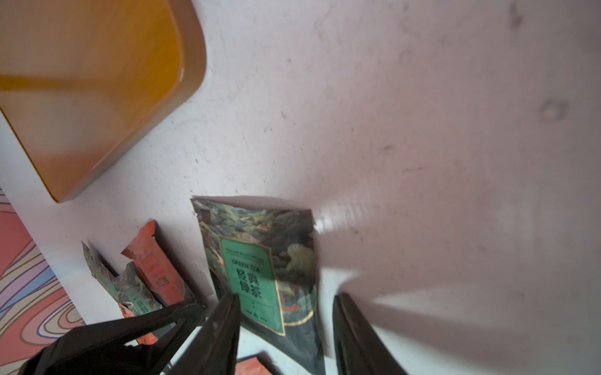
The distance between the camera and the surface at (374, 287) comes out to 9 centimetres.
The surface at (226, 82) has a depth from the camera of 8 centimetres.
The surface at (523, 222) and the surface at (226, 82) are 10 centimetres apart.
